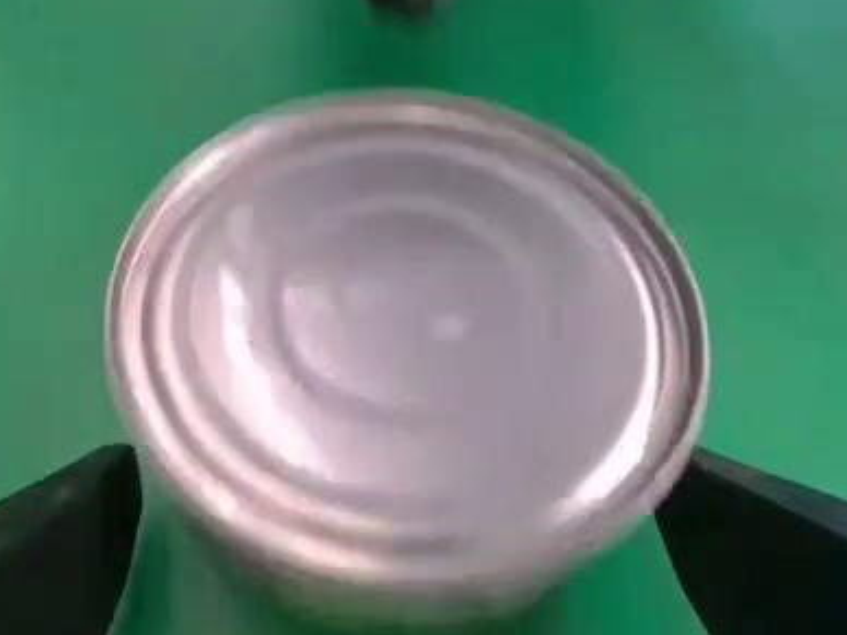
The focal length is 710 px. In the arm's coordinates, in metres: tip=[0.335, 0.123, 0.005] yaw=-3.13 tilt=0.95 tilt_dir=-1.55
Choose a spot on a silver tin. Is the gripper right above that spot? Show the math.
Silver tin: pixel (407, 324)
Where the gripper would land: (401, 473)
Error right in the image ≈ 0.000 m
Error up in the image ≈ 0.010 m
Image right, in the arm's axes = (cos(yaw), sin(yaw)) = (cos(-3.13), sin(-3.13)) = (-1.000, -0.012)
Image up, in the arm's axes = (-sin(yaw), cos(yaw)) = (0.012, -1.000)
Move = error right × image right + error up × image up = 0.000 × (-1.000, -0.012) + 0.010 × (0.012, -1.000) = (0.000, -0.010) m
Goal = tip + move = (0.335, 0.123) + (0.000, -0.010) = (0.335, 0.113) m
Length of the move = √(0.000² + (-0.010)²) = 0.010 m
Lined up (within 0.02 m)? 0.010 < 0.02, so yes
